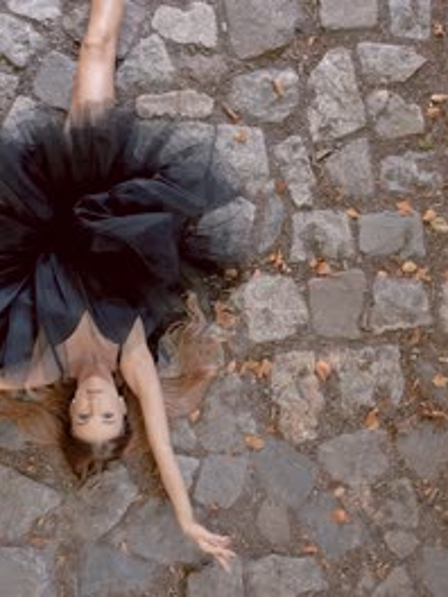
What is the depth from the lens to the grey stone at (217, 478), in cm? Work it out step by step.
Edge pixels: (195, 483), (246, 483)
Real size across the line of sight: about 18.5 cm
Size in pixels = 246 - 195 = 51 px
Focal length: about 1220 px
Distance from the camera = focal length * real size / size in pixels = 1220 * 18.5 / 51 = 442.5 cm
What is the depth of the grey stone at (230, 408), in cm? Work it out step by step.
Edge pixels: (228, 374), (228, 452)
Real size across the line of sight: about 28.8 cm
Size in pixels = 452 - 374 = 78 px
Distance from the camera = focal length * real size / size in pixels = 1220 * 28.8 / 78 = 450.5 cm
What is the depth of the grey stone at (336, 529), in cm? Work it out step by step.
Edge pixels: (316, 495), (359, 547)
Real size across the line of sight: about 24.7 cm
Size in pixels = sqrt((359 - 316)^2 + (547 - 495)^2) = 67 px
Distance from the camera = focal length * real size / size in pixels = 1220 * 24.7 / 67 = 449.8 cm
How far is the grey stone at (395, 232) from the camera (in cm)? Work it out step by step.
Edge pixels: (357, 234), (424, 234)
Real size across the line of sight: about 25.2 cm
Size in pixels = 424 - 357 = 67 px
Distance from the camera = focal length * real size / size in pixels = 1220 * 25.2 / 67 = 458.9 cm
